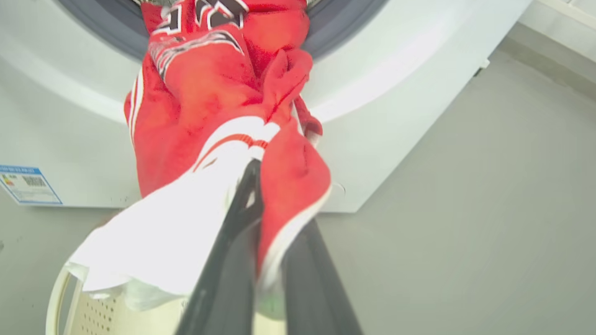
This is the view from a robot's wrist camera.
blue sticker visible: Yes.
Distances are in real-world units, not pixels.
straight-line distance pixel (528, 77) to pixel (269, 33): 1409 millimeters.
pixel (462, 31) / pixel (282, 26) distance: 191 millimeters.
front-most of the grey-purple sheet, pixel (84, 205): Not in this picture.
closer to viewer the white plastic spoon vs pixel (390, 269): Not in view.
